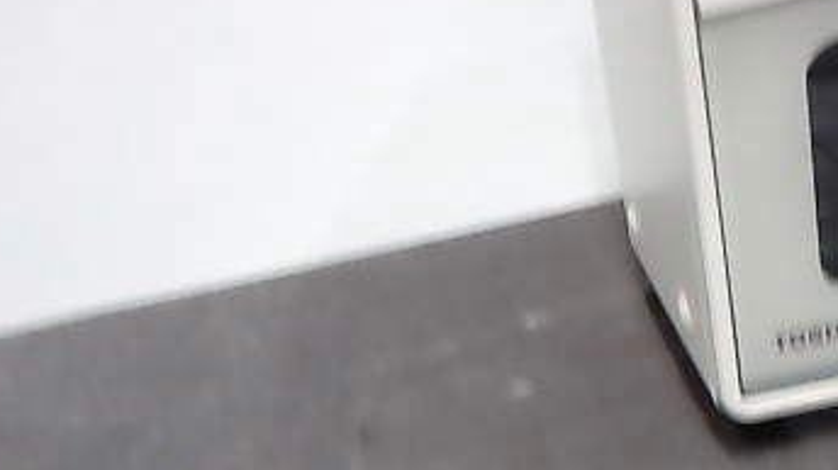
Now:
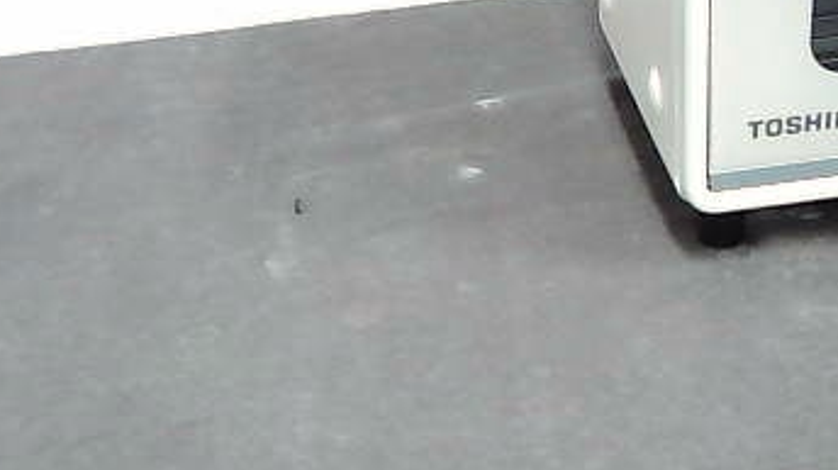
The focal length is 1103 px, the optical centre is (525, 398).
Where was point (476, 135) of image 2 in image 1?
[524, 353]
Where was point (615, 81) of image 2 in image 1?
[649, 293]
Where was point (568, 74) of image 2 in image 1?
[605, 288]
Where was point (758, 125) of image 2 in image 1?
[782, 337]
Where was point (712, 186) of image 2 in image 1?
[746, 393]
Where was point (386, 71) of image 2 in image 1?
[438, 299]
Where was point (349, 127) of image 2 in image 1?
[408, 355]
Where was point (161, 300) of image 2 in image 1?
out of view
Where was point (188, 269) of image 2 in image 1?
out of view
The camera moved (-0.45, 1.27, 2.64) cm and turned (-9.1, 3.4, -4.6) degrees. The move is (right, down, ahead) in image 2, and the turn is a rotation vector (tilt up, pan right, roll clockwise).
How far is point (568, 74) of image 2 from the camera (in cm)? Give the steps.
In image 1: (605, 288)
Lens distortion: small
Corrected for the turn = (605, 288) rotated by (9.1, -3.4, 4.6) degrees = (557, 112)
Shift in y = 112 − 74 = 38 px
Pixels from centre = 112 − 398 = -286 px
Depth = (focal length × move down − pixels from centre × move ahead) ÷ shift = (1103 × 1.27 − (-286) × 2.64) ÷ 38 = (1400.81 − (-755.04)) ÷ 38 = 2155.85 ÷ 38 = 56.7 cm
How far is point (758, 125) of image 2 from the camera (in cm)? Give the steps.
In image 1: (782, 337)
Lens distortion: small
Corrected for the turn = (782, 337) rotated by (9.1, -3.4, 4.6) degrees = (729, 179)
Shift in y = 179 − 125 = 54 px
Pixels from centre = 179 − 398 = -219 px
Depth = (focal length × move down − pixels from centre × move ahead) ÷ shift = (1103 × 1.27 − (-219) × 2.64) ÷ 54 = (1400.81 − (-578.16)) ÷ 54 = 1978.97 ÷ 54 = 36.6 cm
